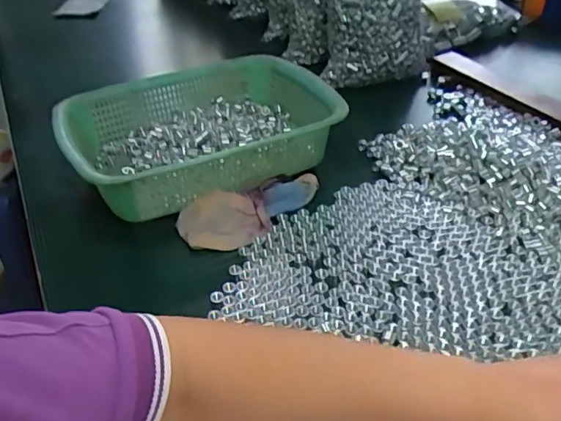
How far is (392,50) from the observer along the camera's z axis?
29.87 inches

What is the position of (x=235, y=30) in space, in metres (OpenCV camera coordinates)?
(-0.099, -0.399, 1.207)

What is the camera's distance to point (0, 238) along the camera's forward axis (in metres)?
1.34

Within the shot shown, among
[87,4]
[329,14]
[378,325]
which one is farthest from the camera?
[87,4]

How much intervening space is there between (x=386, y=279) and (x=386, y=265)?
0.02 m

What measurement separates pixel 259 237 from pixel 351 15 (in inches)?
14.54

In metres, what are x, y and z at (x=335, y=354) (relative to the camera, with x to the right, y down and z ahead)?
(0.034, 0.089, 0.336)

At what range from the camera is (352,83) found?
816 mm

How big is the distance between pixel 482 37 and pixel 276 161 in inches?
20.49

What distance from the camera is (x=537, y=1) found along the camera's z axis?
92.8 centimetres

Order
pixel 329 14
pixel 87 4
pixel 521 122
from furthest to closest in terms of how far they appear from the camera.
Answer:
pixel 87 4, pixel 329 14, pixel 521 122

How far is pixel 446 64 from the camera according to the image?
2.648 feet

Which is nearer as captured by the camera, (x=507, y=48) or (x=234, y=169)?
(x=234, y=169)

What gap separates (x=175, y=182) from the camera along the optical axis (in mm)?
572

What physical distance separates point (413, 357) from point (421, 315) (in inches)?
4.82

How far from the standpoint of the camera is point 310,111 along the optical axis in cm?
71.2

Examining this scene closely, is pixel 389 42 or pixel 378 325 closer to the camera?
pixel 378 325

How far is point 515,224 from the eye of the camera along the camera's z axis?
54.3cm

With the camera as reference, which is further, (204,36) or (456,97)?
(204,36)

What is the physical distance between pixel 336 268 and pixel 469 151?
0.22m

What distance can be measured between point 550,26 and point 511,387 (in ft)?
2.63

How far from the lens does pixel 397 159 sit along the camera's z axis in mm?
643

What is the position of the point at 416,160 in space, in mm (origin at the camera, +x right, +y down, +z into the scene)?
(158, -58, 634)
